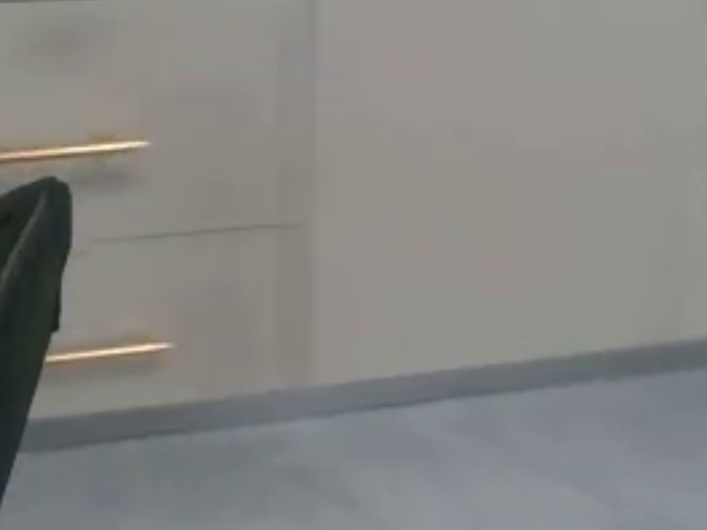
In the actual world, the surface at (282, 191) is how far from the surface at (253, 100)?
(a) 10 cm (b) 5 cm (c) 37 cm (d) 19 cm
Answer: a
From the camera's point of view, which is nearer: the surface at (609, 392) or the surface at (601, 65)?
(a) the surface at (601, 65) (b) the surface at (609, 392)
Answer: a
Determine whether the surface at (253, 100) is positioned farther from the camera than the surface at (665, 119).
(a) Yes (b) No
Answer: b
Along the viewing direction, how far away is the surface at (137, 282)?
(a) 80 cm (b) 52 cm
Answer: a
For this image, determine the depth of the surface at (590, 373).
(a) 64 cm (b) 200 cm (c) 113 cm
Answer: c
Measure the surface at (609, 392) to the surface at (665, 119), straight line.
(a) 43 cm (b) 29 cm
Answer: a
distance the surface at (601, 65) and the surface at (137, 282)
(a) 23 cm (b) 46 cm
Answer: b
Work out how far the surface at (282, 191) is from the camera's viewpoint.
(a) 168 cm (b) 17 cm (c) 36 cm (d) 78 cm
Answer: d
